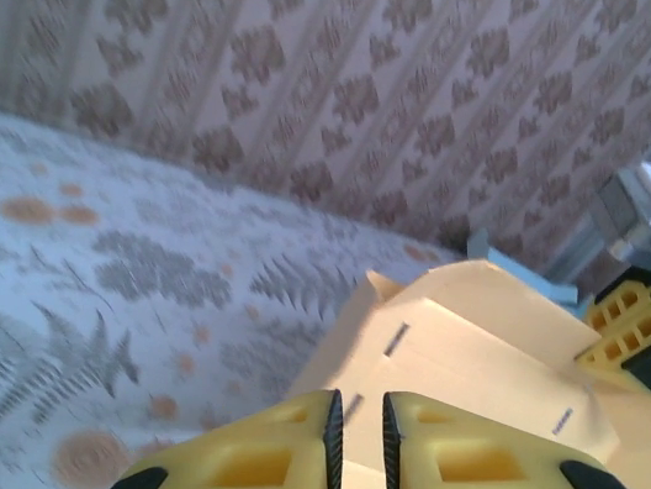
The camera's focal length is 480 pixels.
As the crow flies, point (8,413) to the box located at (486,361) is 28.5 cm.
From the camera's viewpoint, the farther of point (628,190) and the box located at (486,361) is the box located at (486,361).
From where the picture was taken, point (8,413) is about 29.7 cm away.
The distance from the camera to point (305,187) is 70.8 cm.
Between point (319,192) and point (414,315), the object deeper in the scene is point (319,192).
Point (36,430) has a depth from the camera of 29.6 cm.
